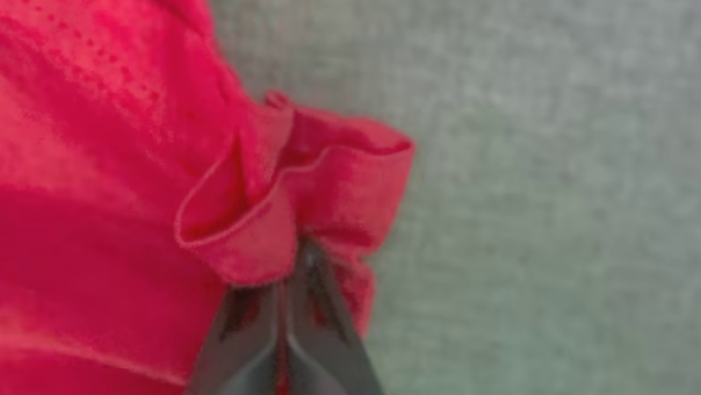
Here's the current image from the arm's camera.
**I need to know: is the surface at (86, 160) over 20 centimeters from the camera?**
No.

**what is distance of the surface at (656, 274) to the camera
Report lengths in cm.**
9.5 centimeters.

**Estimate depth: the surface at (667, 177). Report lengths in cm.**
9.2 centimeters.

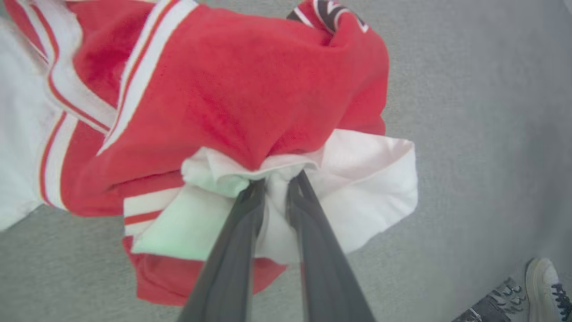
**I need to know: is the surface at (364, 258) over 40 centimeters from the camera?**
No.

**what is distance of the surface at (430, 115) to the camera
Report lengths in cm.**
22.8 centimeters.

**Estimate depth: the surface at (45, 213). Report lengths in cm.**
14.3 centimeters.

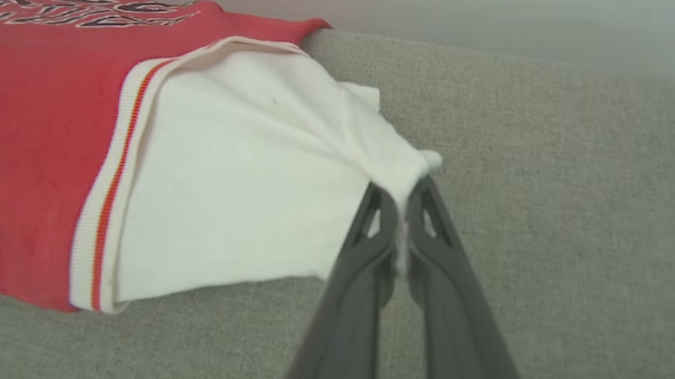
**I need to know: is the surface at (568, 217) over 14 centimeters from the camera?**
Yes.

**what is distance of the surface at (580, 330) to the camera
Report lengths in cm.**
16.8 centimeters.

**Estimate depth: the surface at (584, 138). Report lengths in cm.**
20.7 centimeters.

